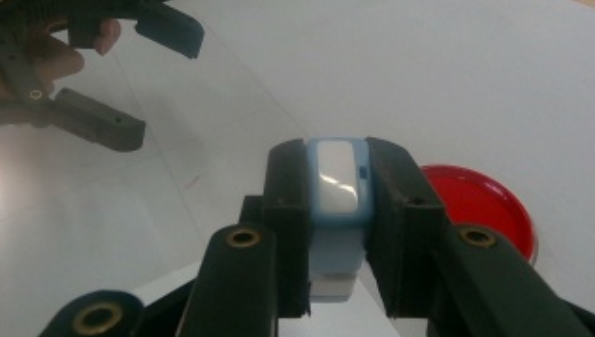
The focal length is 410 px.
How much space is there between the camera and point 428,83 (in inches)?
12.03

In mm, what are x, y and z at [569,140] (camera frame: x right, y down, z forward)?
(169, -18, 252)

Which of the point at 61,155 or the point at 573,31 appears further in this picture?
the point at 573,31

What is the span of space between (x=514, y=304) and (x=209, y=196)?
0.694ft

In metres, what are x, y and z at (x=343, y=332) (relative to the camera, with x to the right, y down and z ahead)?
(0.021, 0.073, 0.186)

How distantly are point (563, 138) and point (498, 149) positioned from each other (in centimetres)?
4.3

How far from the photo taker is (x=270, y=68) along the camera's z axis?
0.340 m

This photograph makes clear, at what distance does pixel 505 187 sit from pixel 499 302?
174 millimetres

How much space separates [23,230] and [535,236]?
0.949 ft

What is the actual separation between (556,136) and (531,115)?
2.2 cm

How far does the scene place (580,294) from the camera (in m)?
0.187

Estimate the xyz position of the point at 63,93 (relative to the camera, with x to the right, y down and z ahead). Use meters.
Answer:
(-0.106, -0.034, 0.183)

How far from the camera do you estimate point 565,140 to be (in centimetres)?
25.2

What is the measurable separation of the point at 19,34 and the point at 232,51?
0.188 meters

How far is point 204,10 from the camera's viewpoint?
42.8cm

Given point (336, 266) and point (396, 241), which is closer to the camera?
point (396, 241)

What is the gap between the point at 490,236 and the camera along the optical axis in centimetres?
7.1

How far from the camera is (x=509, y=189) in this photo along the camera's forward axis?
0.231m

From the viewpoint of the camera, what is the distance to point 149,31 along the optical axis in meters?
0.238

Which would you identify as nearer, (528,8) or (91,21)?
(91,21)

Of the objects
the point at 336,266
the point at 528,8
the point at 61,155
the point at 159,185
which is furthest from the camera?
the point at 528,8

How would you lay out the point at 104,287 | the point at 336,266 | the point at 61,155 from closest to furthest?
the point at 336,266 → the point at 104,287 → the point at 61,155

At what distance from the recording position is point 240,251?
0.068 meters
